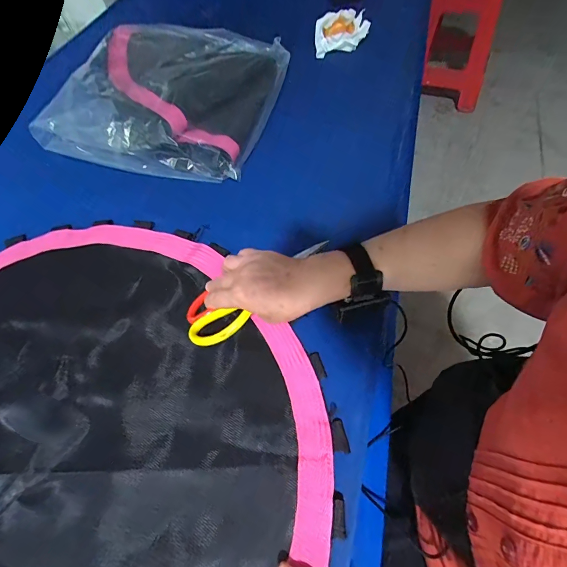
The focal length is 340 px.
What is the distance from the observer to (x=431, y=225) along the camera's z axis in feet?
1.202

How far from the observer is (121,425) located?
40.7 centimetres

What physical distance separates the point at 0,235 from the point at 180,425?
547 mm

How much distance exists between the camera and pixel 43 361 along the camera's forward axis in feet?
1.507

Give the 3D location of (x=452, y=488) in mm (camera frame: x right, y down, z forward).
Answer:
(181, 220, 365)

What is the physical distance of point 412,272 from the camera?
36.4cm

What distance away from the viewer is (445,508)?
0.360 metres

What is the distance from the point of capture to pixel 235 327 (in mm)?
412

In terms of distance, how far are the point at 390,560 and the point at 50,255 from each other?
653 mm

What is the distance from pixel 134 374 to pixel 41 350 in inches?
5.73

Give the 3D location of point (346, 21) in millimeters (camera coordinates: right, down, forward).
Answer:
(150, -626, 813)

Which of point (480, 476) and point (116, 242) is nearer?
point (480, 476)

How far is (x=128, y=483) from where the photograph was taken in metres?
0.374

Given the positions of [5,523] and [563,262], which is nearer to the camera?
[563,262]

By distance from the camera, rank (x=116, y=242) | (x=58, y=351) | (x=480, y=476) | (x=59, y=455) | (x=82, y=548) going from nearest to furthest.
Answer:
(x=480, y=476), (x=82, y=548), (x=59, y=455), (x=58, y=351), (x=116, y=242)

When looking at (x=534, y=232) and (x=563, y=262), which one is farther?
(x=534, y=232)

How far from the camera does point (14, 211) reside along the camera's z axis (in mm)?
658

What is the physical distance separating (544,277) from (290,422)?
290 millimetres

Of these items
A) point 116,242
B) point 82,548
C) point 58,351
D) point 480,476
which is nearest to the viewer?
point 480,476

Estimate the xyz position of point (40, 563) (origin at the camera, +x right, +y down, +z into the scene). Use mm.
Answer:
(-247, 285, 346)

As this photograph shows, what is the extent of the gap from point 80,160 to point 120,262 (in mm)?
276

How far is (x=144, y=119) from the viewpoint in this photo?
22.55 inches

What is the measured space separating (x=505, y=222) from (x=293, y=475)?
0.337 metres
